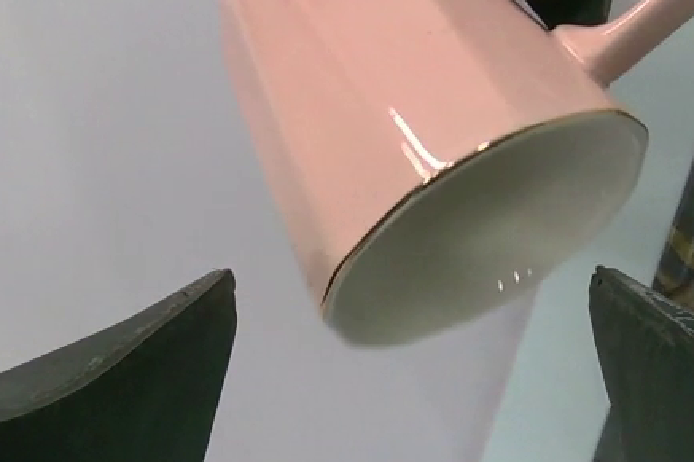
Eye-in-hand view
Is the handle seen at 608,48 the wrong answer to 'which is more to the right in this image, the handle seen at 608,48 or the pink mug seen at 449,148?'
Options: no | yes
no
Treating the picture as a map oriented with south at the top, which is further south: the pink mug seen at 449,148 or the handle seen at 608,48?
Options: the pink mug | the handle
the handle
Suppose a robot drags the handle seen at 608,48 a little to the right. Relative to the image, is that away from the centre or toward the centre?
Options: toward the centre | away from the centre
away from the centre
